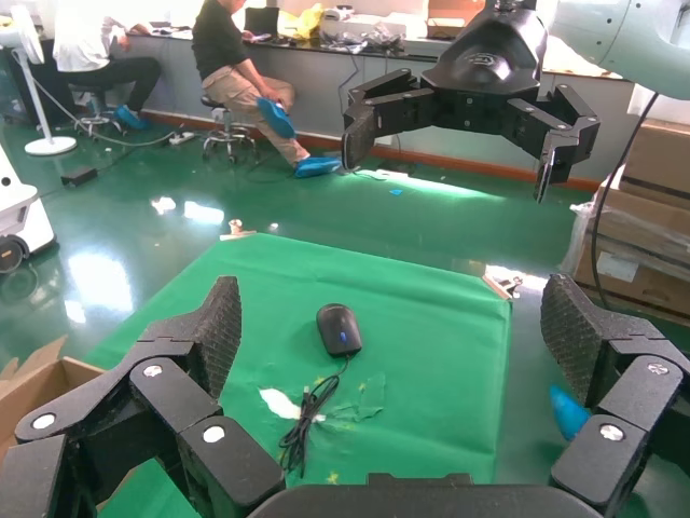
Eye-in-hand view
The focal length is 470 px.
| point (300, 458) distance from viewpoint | 573 mm |
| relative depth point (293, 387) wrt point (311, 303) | -161 mm |
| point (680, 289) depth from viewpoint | 1781 mm |
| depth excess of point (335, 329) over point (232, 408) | 100 mm |
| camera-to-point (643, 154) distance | 1663 mm |
